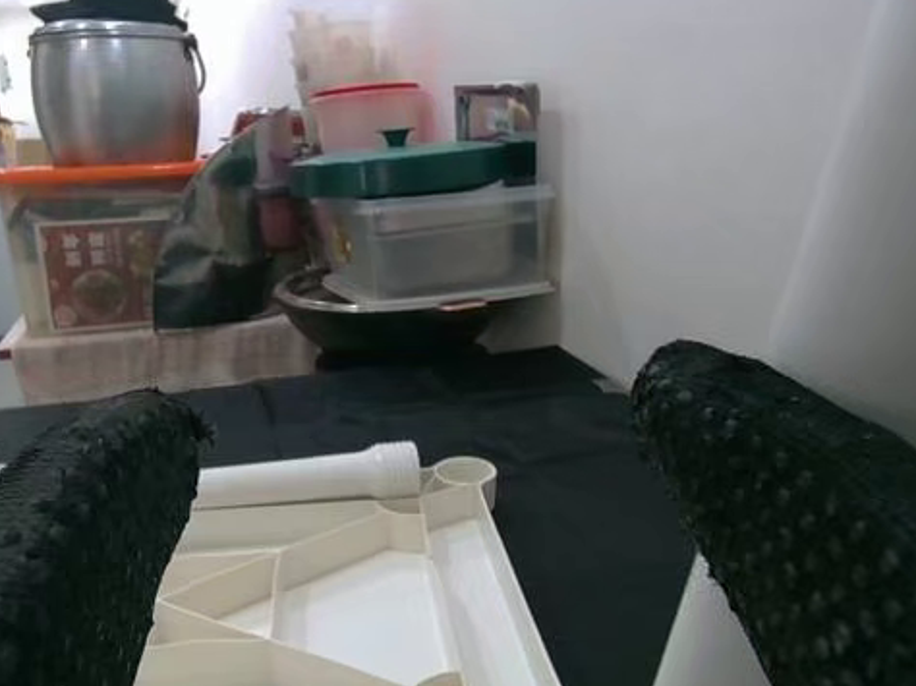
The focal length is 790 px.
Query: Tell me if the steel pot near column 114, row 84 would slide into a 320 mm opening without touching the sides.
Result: yes
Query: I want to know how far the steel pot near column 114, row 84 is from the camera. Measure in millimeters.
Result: 1078 mm
